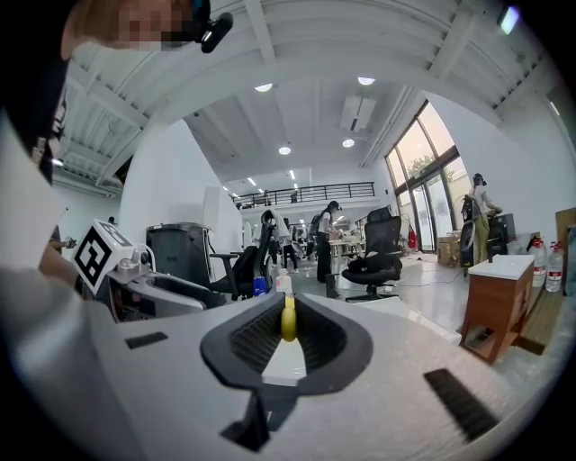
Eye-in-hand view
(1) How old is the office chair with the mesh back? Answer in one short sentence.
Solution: I can't tell the chair's age from a photo.
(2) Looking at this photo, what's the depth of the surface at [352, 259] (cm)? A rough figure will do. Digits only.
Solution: 152
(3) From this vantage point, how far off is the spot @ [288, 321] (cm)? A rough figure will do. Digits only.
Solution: 9
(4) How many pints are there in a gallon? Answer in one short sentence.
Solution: There are eight pints in a gallon.
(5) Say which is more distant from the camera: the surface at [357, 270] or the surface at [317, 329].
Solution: surface at [357, 270]
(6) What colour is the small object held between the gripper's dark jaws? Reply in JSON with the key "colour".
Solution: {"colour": "yellow"}
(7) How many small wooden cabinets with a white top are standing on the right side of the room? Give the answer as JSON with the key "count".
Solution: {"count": 1}
